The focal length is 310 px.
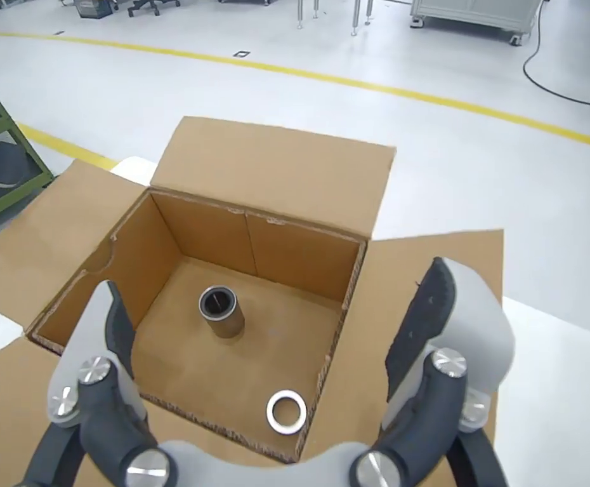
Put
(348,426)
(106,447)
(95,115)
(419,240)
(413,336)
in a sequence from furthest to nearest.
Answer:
(95,115) → (419,240) → (348,426) → (413,336) → (106,447)

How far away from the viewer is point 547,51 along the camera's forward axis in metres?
2.399

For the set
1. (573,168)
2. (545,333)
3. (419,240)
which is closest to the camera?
(419,240)

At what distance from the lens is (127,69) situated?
2336 millimetres

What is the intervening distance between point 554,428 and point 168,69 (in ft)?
9.355

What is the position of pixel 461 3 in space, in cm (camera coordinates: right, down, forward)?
(131.2, -189.9, 240.8)

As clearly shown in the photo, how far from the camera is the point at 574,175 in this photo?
1.510 metres

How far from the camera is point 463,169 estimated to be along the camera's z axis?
155.9 centimetres

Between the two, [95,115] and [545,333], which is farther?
[95,115]

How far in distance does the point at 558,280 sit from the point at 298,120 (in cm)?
151.4

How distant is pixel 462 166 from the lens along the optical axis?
1.576 metres

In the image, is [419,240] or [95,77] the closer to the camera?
[419,240]

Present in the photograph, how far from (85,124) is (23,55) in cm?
179.7

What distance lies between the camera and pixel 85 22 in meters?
3.123

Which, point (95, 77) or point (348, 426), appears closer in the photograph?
point (348, 426)

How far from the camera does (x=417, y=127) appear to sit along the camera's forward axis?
5.877ft

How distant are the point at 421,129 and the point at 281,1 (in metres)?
2.610

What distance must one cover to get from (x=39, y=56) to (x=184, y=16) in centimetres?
144.6

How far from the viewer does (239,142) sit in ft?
1.344

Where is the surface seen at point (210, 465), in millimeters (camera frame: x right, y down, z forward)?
(-17, 44, 55)

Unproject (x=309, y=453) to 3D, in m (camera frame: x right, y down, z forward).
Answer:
(0.011, 0.159, 0.217)

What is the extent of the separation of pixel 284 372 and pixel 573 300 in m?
1.275

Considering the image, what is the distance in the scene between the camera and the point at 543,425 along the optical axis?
0.357 meters
